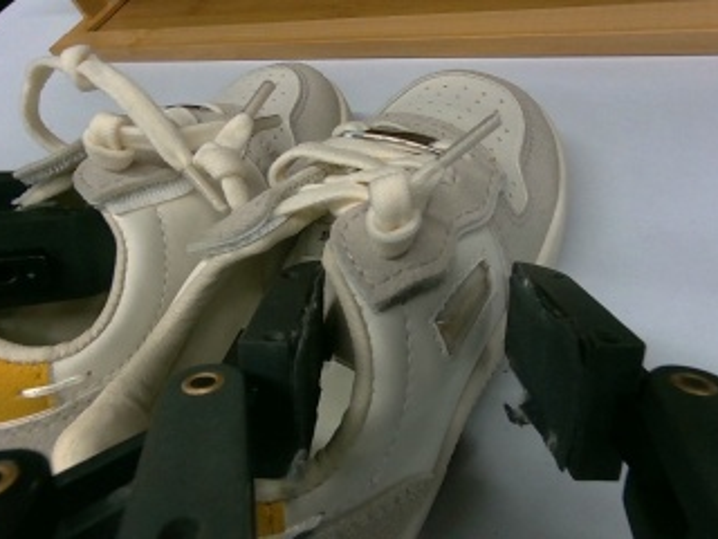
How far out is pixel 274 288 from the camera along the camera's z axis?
87mm

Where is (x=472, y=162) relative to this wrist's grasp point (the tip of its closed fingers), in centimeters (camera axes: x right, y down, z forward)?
(1.5, -3.4, 0.4)

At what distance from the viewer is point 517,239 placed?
11.9 cm

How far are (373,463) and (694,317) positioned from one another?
0.314 ft

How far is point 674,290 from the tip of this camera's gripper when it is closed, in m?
0.074

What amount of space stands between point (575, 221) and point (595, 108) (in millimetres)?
52

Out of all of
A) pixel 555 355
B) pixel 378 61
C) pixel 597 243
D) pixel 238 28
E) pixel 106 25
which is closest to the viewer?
pixel 555 355

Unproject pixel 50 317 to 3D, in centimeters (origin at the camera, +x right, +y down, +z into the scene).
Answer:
(-7.9, 1.2, 12.6)

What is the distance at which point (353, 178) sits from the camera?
9.9cm

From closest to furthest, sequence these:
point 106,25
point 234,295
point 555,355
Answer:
point 555,355, point 234,295, point 106,25

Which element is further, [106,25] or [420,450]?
[106,25]

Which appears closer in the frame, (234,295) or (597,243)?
(234,295)

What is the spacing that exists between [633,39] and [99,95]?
280 mm

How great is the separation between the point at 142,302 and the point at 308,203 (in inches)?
1.58

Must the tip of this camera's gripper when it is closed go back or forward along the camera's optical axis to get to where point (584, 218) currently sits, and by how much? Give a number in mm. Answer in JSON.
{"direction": "forward", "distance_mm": 37}

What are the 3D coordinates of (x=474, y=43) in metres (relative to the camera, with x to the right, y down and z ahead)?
(0.050, -0.097, 0.207)

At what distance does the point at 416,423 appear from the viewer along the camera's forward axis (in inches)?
3.42

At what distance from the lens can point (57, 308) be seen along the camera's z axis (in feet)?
0.419

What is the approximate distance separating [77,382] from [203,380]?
0.055m

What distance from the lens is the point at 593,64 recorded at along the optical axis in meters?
0.186

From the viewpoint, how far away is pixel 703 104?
0.525 ft

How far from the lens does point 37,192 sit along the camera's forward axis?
137 millimetres

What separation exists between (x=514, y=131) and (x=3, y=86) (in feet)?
1.178

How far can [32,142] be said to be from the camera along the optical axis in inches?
11.01

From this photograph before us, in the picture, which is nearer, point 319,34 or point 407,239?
point 407,239

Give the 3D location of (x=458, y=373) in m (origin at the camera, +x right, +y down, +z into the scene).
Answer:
(0.019, 0.020, 0.094)

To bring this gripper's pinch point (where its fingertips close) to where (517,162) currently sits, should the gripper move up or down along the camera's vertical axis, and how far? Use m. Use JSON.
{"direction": "up", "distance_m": 0.038}
